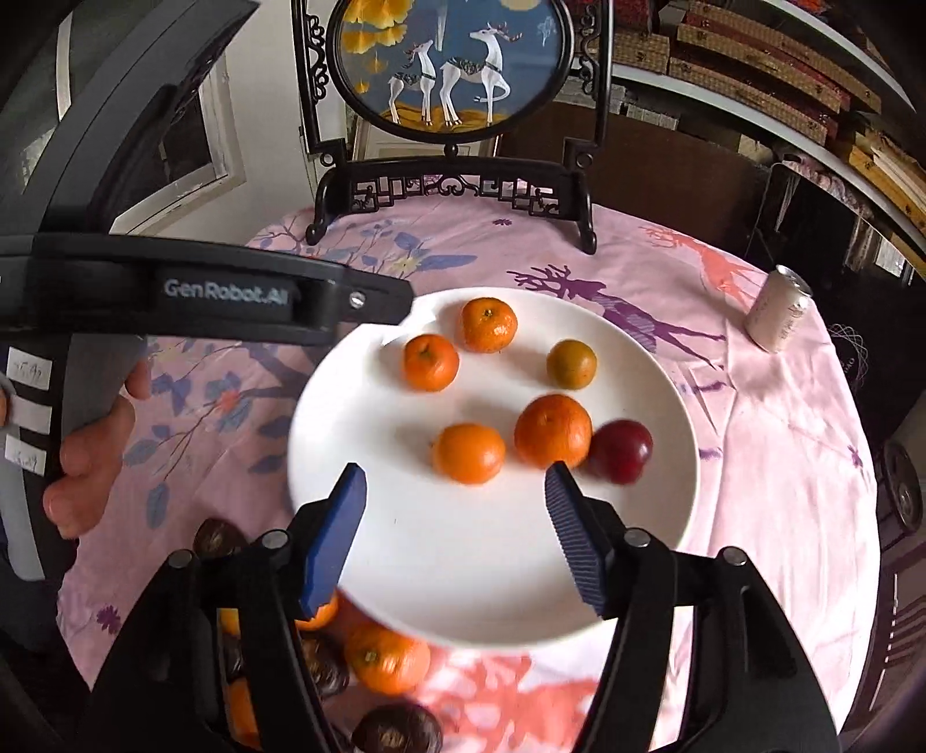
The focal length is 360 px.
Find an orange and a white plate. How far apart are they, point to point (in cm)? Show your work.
Orange: at (469, 452), depth: about 18.4 cm
White plate: at (463, 580), depth: about 16.8 cm
Difference in the image plane: about 6.8 cm
Depth difference = 18.4 - 16.8 = 1.6 cm
Distance = sqrt(difference in the image plane^2 + depth difference^2) = sqrt(6.8^2 + 1.6^2) = 7.0 cm
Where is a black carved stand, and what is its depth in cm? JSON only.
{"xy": [452, 186], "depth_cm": 44.4}
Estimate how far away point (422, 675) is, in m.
0.12
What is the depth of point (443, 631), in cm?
13.1
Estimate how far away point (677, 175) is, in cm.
75.9
